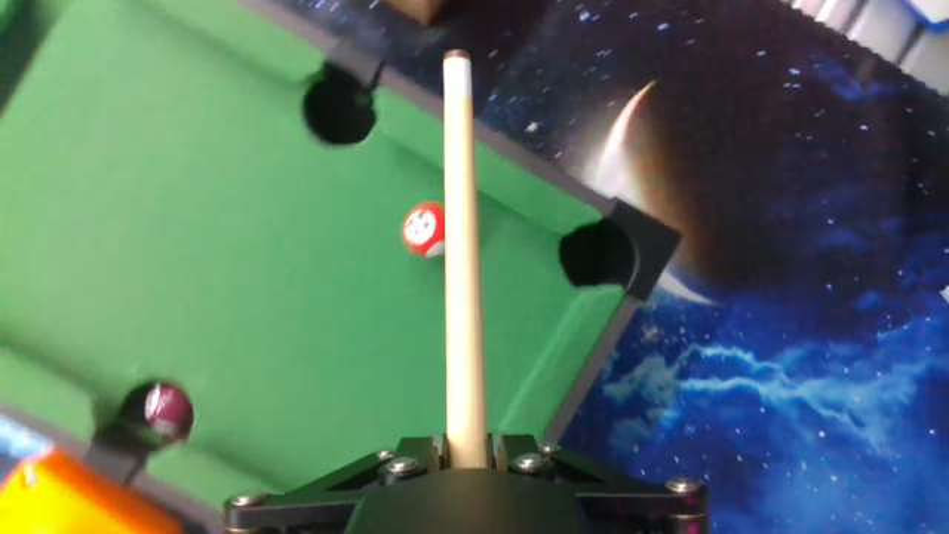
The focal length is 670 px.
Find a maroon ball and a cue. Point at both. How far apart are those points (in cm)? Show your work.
Maroon ball: pixel (169, 413), depth ≈ 32.1 cm
Cue: pixel (466, 410), depth ≈ 16.3 cm
Gap across the image ≈ 14.9 cm
Depth gap = 32.1 - 16.3 = 15.8 cm
Straight-line distance = √(gap across the image² + depth gap²) = √(14.9² + 15.8²) = 21.7 cm
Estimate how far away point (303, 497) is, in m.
0.12
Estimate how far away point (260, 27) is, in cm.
29.8
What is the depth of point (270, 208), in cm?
32.0
